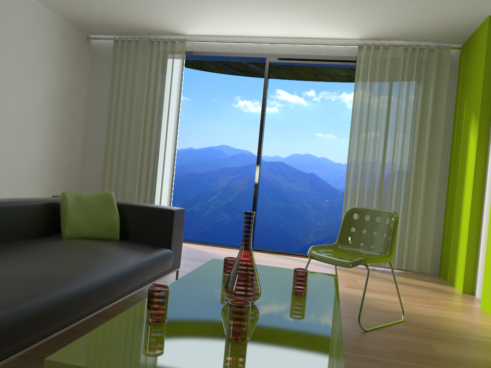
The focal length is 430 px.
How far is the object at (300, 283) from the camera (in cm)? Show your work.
Edge pixels: (301, 268), (299, 295)
Real size ≈ 13.5 cm
Size in pixels = √((301 - 299)² + (295 - 268)²) = 27 px
Depth = focal length × real size / size in pixels = 430 × 13.5 / 27 = 215.0 cm
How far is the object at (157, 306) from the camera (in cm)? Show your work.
Edge pixels: (159, 283), (155, 323)
Real size ≈ 14.4 cm
Size in pixels = √((159 - 155)² + (323 - 283)²) = 40 px
Depth = focal length × real size / size in pixels = 430 × 14.4 / 40 = 154.8 cm
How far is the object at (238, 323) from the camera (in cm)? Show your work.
Edge pixels: (240, 299), (236, 341)
Real size ≈ 14.1 cm
Size in pixels = √((240 - 236)² + (341 - 299)²) = 42 px
Depth = focal length × real size / size in pixels = 430 × 14.1 / 42 = 144.4 cm
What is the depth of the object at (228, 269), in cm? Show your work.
Edge pixels: (233, 257), (222, 281)
Real size ≈ 14.0 cm
Size in pixels = √((233 - 222)² + (281 - 257)²) = 26 px
Depth = focal length × real size / size in pixels = 430 × 14.0 / 26 = 231.5 cm
